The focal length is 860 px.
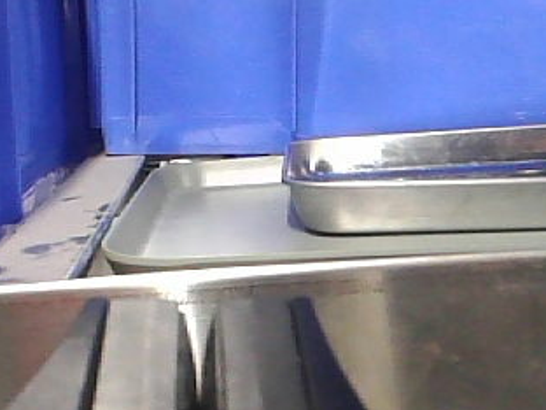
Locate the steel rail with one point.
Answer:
(522, 386)

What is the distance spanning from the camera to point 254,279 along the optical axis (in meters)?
0.274

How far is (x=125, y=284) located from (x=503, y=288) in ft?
0.376

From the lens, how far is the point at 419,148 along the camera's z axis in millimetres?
551

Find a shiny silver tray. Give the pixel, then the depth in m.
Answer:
(504, 190), 0.399 m

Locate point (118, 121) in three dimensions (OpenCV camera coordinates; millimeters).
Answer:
(-100, -53, 551)

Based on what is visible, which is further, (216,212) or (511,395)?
(216,212)

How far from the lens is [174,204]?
469 mm

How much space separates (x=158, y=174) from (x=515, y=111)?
9.37 inches

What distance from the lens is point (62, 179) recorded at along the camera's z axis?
0.484m

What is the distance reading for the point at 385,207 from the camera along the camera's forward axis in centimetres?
40.4

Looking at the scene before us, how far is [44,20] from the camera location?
46.9cm

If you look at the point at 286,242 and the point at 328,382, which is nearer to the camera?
the point at 328,382

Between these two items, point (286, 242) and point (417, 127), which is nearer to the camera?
point (286, 242)

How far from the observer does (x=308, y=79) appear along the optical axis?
55.0cm

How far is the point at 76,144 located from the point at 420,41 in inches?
8.94

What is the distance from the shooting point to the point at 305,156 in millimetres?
539

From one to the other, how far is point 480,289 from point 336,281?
0.139 ft

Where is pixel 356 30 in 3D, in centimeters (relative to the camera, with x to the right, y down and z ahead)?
(5.3, -11.0, 54.3)
